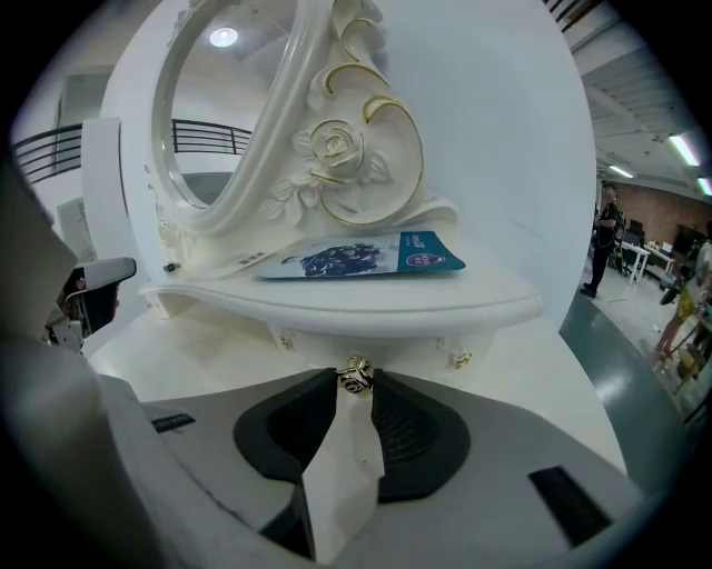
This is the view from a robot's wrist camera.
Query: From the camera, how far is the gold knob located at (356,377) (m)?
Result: 0.098
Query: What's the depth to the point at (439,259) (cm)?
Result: 9.4
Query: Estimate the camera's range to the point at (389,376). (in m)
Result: 0.090
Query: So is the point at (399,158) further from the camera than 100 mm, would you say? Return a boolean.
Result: true
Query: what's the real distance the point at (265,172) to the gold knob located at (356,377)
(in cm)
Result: 23.2
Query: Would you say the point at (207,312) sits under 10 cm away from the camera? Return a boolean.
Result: false
